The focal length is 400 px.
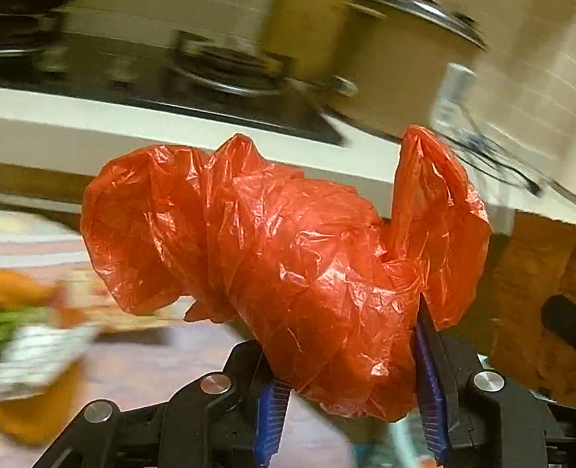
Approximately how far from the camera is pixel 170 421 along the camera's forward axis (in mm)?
69

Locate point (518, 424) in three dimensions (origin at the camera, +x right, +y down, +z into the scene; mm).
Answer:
(40, 35, 57)

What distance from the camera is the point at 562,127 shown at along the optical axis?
966 mm

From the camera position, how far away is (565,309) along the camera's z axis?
138 millimetres

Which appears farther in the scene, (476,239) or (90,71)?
(90,71)

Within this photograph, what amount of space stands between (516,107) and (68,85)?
113.7 centimetres

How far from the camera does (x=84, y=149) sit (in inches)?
13.76

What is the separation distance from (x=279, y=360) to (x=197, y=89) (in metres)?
0.512

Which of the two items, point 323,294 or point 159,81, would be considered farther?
point 159,81

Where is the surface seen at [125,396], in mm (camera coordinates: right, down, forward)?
(-120, 116, 253)

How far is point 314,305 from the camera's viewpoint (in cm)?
8.2

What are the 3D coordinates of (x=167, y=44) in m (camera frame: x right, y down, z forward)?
(-0.291, -0.424, 0.815)

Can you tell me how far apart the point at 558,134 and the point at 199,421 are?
1275 millimetres

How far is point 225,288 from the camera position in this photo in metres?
0.089

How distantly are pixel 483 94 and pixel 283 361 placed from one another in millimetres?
1247

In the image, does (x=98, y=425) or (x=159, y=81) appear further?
(x=159, y=81)

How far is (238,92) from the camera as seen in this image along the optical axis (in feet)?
1.862

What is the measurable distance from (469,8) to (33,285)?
1159 mm

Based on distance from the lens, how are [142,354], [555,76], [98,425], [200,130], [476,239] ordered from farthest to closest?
[555,76] > [200,130] > [142,354] > [476,239] > [98,425]

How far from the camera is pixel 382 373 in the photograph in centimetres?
8.7

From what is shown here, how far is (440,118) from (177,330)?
52.5 centimetres

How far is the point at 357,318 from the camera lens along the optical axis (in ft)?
0.278

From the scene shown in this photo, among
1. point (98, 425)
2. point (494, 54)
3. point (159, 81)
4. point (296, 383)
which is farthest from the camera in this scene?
point (494, 54)
